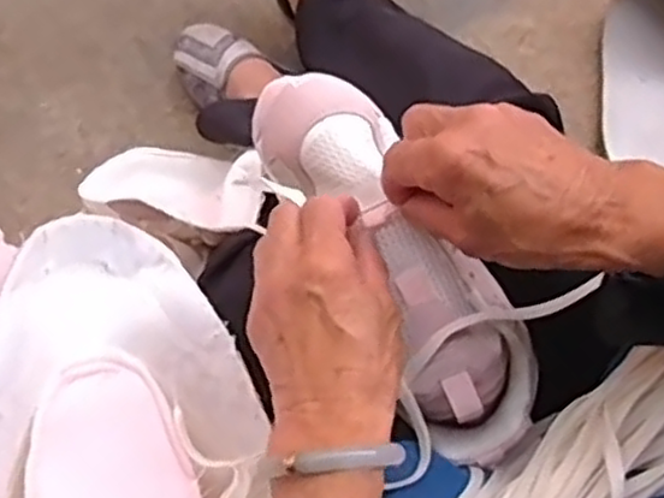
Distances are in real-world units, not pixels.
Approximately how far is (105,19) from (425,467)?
686 millimetres

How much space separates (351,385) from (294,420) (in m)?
0.030

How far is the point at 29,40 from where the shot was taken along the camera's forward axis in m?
0.914

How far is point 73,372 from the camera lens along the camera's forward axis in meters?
0.427

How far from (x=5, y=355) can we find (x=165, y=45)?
0.597 m

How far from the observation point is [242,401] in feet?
1.423

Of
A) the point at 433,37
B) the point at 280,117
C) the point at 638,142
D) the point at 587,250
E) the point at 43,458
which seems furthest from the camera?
the point at 638,142

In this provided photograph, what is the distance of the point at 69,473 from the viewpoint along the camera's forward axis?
404mm

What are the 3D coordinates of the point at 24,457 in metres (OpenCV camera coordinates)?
(-0.149, 0.101, 0.398)

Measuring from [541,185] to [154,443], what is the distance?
233 millimetres

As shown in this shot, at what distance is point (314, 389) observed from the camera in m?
0.369

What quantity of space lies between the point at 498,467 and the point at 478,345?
0.085 m

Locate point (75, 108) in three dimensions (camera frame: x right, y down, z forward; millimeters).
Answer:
(-280, -153, 895)

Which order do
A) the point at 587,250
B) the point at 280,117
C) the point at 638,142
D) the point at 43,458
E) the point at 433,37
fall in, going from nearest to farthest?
the point at 587,250 → the point at 43,458 → the point at 280,117 → the point at 433,37 → the point at 638,142

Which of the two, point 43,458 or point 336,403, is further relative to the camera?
point 43,458

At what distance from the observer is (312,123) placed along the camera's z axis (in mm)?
448

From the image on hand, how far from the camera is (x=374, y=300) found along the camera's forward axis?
1.260 feet

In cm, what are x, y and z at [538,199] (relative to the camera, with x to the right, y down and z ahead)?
(9.0, -2.2, 35.4)

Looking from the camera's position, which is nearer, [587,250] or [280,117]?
[587,250]

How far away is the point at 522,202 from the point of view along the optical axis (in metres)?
0.356

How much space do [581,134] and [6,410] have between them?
667 millimetres

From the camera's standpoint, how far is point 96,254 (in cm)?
44.0
